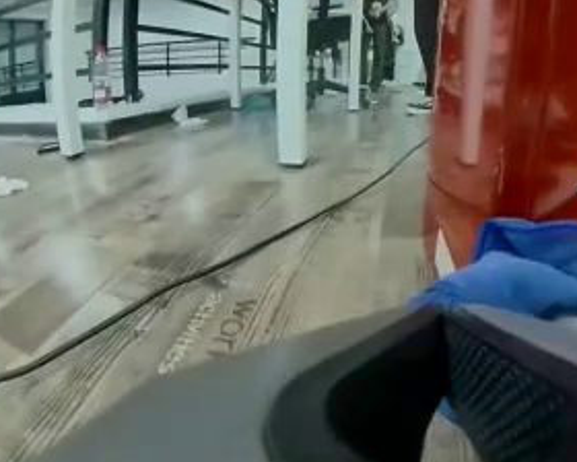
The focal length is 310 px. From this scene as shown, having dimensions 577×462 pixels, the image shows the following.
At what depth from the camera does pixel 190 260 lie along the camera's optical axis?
0.393 meters

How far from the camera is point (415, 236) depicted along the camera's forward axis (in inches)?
14.95

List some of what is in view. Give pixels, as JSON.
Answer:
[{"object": "cloth", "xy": [528, 267]}]

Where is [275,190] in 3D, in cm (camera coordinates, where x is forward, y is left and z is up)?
(57.7, 2.5, 6.9)

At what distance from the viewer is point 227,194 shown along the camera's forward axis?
22.74 inches

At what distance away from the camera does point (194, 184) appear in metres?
0.643

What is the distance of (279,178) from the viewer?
645mm

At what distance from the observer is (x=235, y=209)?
51.8 centimetres

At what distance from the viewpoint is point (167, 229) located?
0.471 meters

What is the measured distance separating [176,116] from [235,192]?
990mm

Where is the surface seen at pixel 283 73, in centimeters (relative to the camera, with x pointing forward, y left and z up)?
(60.7, 2.9, 31.2)

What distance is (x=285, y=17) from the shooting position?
55.6 cm
